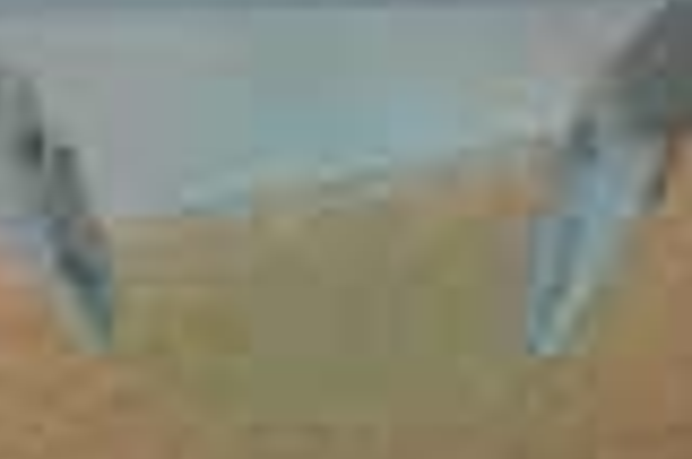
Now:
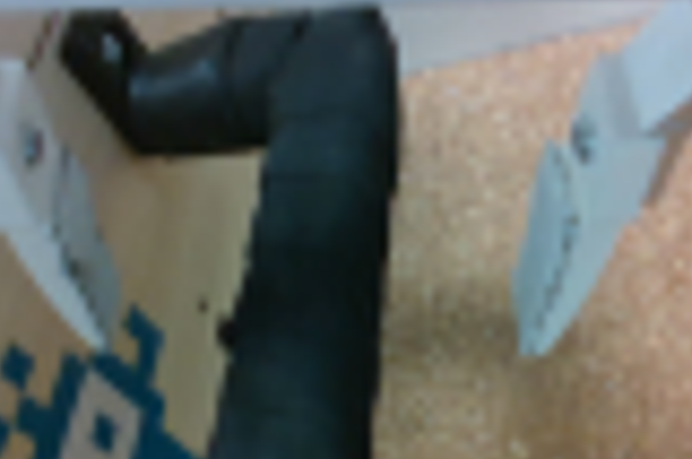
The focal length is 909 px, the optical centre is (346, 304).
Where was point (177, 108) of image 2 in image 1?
out of view
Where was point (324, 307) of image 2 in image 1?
out of view
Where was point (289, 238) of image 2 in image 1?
out of view
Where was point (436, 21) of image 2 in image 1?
out of view
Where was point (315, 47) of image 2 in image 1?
out of view
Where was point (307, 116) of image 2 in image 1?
out of view
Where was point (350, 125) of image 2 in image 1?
out of view
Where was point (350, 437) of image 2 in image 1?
out of view
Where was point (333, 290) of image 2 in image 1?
out of view
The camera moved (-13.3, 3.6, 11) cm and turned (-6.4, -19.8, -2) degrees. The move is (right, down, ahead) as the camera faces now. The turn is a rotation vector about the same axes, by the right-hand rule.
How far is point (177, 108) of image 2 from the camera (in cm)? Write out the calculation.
Same point in image 1: out of view, so can't triangulate
Estimated depth ≈ 23.8 cm
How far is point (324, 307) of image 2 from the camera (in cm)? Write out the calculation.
Same point in image 1: out of view, so can't triangulate
Estimated depth ≈ 17.3 cm
